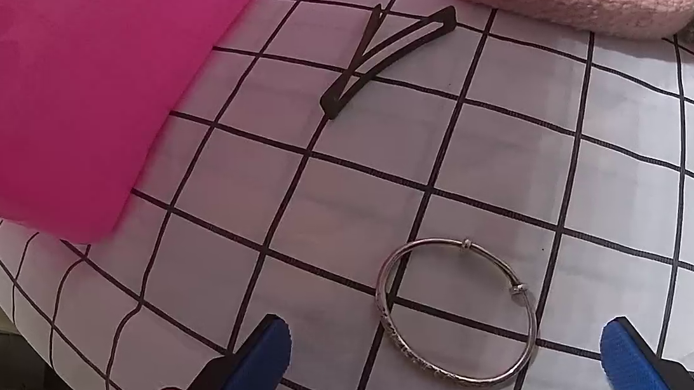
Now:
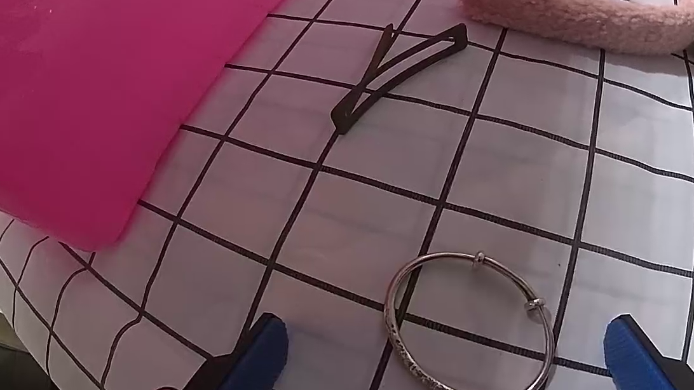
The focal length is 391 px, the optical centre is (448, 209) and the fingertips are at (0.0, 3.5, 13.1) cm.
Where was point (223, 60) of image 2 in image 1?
[210, 42]
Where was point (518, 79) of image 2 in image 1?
[507, 63]
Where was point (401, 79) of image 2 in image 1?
[389, 61]
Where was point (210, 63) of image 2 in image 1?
[197, 47]
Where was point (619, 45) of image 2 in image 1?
[609, 29]
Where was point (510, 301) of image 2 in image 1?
[495, 284]
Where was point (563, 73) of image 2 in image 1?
[551, 57]
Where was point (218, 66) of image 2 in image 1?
[206, 49]
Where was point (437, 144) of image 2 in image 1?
[425, 129]
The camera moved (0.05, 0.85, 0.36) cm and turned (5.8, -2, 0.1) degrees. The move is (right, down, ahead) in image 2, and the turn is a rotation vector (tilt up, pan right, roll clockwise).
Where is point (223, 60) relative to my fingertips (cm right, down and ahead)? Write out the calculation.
Match in image 1: (210, 42)
Lens distortion: too large to triangulate
Estimated depth ≈ 15.2 cm
Right of the camera ≈ -10.6 cm
Down from the camera ≈ -7.1 cm
Offset = (right, down, depth) − fingertips = (-10.6, -7.1, 15.2) − (0.0, 3.5, 13.1) = (-10.6, -10.6, 2.1) cm
Would closing now pinch that exact spot? no
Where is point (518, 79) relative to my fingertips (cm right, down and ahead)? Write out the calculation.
Match in image 1: (507, 63)
Lens distortion: too large to triangulate
Estimated depth ≈ 15.4 cm
Right of the camera ≈ 2.9 cm
Down from the camera ≈ -5.4 cm
Offset = (right, down, depth) − fingertips = (2.9, -5.4, 15.4) − (0.0, 3.5, 13.1) = (2.9, -8.9, 2.3) cm
Would closing now pinch that exact spot? no
